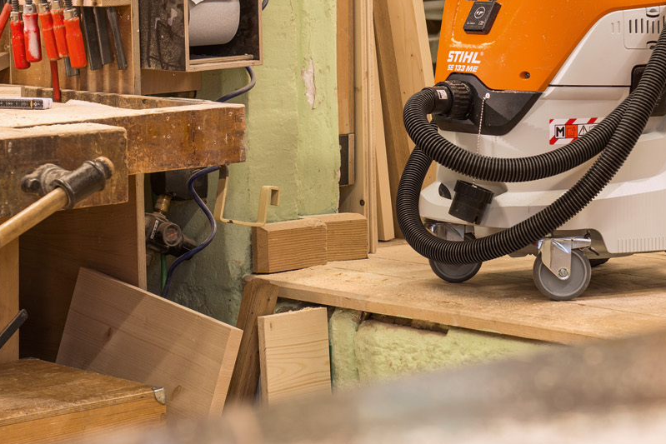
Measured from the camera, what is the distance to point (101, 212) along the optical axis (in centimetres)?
387

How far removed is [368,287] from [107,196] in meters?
1.03

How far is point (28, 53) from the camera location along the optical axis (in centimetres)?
359

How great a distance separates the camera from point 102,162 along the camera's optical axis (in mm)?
2994

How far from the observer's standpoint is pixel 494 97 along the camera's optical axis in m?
3.55

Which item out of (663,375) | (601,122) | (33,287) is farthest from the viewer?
(33,287)

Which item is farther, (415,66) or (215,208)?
(415,66)

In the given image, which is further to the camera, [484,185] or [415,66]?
[415,66]

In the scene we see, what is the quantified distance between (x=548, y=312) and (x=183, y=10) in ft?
3.56

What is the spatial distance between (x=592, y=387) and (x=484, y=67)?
2490mm

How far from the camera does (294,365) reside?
389 centimetres

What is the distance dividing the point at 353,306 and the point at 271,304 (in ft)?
0.93

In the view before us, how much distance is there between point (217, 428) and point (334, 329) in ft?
9.34

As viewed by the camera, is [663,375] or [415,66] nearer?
[663,375]

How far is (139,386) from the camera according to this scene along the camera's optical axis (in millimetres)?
3363

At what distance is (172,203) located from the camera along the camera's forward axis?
4.08m

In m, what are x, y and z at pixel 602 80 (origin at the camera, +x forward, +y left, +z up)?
(3.56, -0.62, 0.32)

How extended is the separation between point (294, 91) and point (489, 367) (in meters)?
2.89

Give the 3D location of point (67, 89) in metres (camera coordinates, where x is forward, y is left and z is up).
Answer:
(3.84, 0.66, 0.33)

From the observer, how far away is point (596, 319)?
3.45 m

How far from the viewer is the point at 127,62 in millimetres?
3672

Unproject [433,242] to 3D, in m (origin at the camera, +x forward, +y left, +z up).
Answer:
(3.71, -0.24, -0.05)

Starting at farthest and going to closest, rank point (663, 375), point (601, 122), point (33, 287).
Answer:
1. point (33, 287)
2. point (601, 122)
3. point (663, 375)
